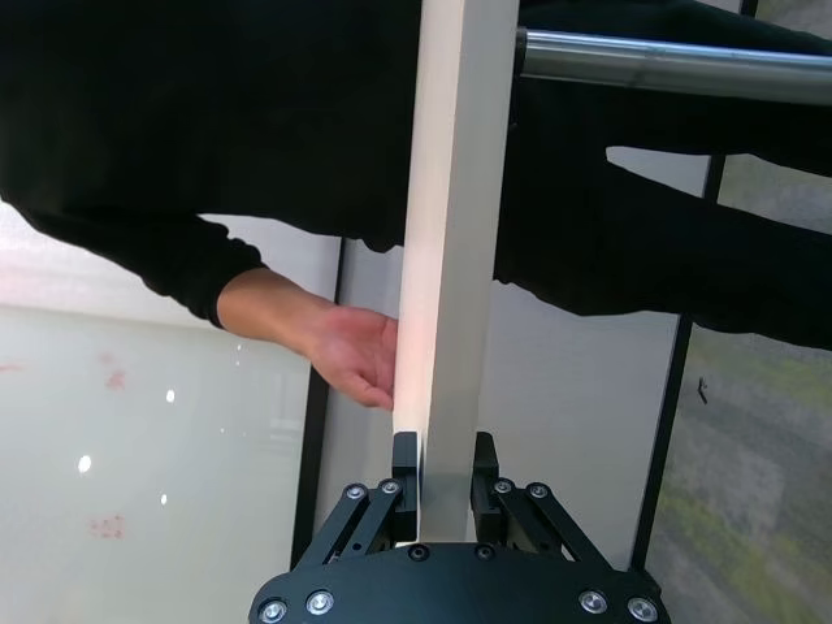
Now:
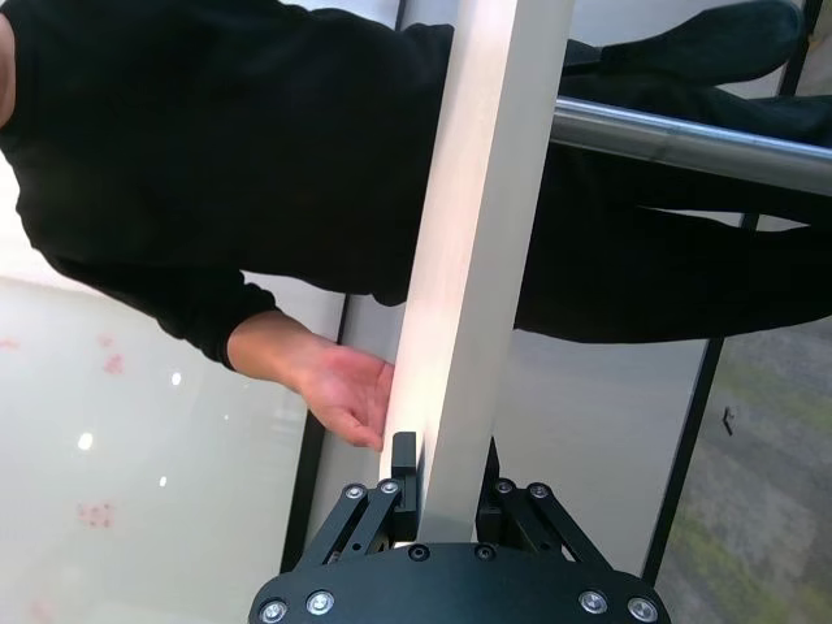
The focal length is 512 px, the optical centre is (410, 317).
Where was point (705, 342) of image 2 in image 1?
[677, 318]
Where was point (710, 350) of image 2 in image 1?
[682, 327]
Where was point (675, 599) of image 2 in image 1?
[665, 563]
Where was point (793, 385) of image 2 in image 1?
[757, 351]
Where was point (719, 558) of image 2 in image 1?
[703, 519]
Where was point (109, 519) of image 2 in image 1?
[120, 530]
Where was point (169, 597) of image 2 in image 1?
[184, 601]
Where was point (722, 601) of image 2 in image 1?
[707, 558]
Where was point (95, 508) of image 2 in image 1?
[106, 520]
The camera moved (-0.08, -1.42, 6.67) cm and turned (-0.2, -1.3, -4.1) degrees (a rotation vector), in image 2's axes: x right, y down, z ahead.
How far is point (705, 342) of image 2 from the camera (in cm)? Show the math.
In image 1: (677, 318)
Lens distortion: small
Corrected for the turn = (677, 318) rotated by (0.2, 1.3, 4.1) degrees = (691, 336)
Disparity in x = 691 - 705 = -14 px
Pixels from centre = 691 - 410 = 281 px
Depth = (focal length * move right - pixels from centre * move ahead) / disparity = (512 * (-0.08) - 281 * 6.67) / (-14) = (-40.96 - 1874.27) / (-14) = -1915.23 / (-14) = 136.8 cm
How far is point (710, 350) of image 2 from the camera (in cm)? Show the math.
In image 1: (682, 327)
Lens distortion: small
Corrected for the turn = (682, 327) rotated by (0.2, 1.3, 4.1) degrees = (696, 345)
Disparity in x = 696 - 710 = -14 px
Pixels from centre = 696 - 410 = 286 px
Depth = (focal length * move right - pixels from centre * move ahead) / disparity = (512 * (-0.08) - 286 * 6.67) / (-14) = (-40.96 - 1907.62) / (-14) = -1948.58 / (-14) = 139.2 cm
